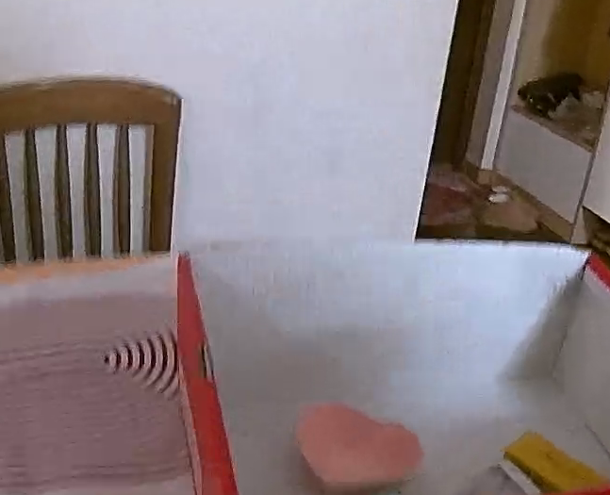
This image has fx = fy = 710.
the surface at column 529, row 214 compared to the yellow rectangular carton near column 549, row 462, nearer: The yellow rectangular carton near column 549, row 462
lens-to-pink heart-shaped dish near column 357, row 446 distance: 386 millimetres
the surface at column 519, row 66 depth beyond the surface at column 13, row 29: 1960 millimetres
